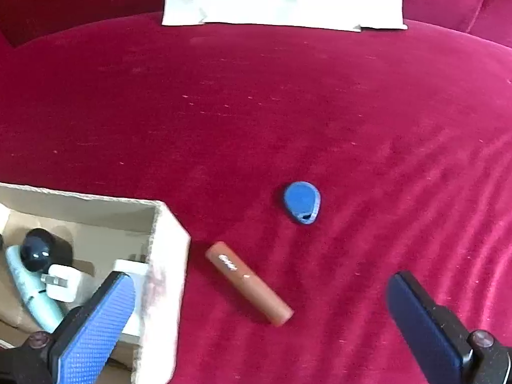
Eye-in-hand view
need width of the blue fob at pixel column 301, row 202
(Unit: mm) 29 millimetres
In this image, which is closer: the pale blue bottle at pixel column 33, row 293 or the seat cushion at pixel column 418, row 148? the pale blue bottle
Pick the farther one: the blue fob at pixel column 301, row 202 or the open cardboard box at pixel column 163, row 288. the blue fob
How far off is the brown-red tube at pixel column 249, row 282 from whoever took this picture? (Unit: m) 0.205 metres
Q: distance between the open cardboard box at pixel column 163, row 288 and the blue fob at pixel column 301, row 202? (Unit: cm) 11.8 centimetres
